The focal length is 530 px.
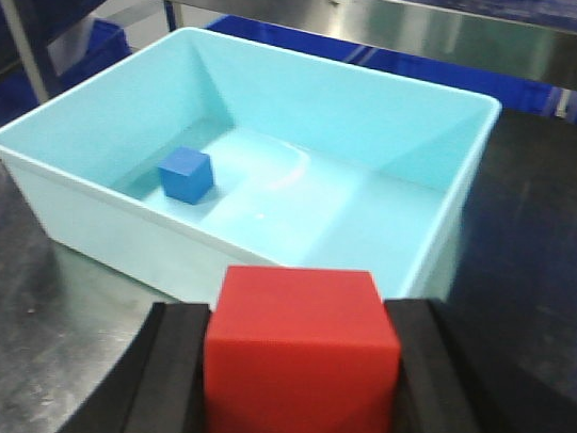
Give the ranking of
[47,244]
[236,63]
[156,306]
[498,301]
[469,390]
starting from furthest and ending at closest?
[236,63]
[47,244]
[498,301]
[156,306]
[469,390]

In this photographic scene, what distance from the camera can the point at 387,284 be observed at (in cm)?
39.6

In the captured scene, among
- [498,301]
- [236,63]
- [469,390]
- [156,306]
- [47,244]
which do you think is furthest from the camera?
[236,63]

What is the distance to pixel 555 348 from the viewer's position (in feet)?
1.17

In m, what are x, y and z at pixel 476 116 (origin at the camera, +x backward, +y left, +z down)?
(-0.412, -0.148, -0.079)

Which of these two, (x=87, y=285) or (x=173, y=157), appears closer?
(x=87, y=285)

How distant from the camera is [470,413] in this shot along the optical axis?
8.1cm

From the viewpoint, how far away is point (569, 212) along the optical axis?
45.6cm

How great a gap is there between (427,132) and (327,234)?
0.12 meters

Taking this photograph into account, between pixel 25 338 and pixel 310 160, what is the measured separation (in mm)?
279

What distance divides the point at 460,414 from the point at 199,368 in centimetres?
4.2

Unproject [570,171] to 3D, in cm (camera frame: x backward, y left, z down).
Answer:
(-49.9, -26.7, -4.3)

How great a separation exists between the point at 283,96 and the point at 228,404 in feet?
1.43

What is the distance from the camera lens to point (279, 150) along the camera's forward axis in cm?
51.7

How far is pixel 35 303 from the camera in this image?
1.286 ft

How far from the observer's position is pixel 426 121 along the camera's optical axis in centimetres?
43.6

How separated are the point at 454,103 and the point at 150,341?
37.1 centimetres

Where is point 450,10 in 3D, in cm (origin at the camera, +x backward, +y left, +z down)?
(-53.8, -16.7, -21.4)

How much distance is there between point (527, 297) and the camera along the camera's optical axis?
389 millimetres

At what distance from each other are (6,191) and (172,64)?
0.631 feet

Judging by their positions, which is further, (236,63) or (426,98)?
(236,63)

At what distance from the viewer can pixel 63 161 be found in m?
0.44

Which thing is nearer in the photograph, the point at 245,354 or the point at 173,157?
the point at 245,354
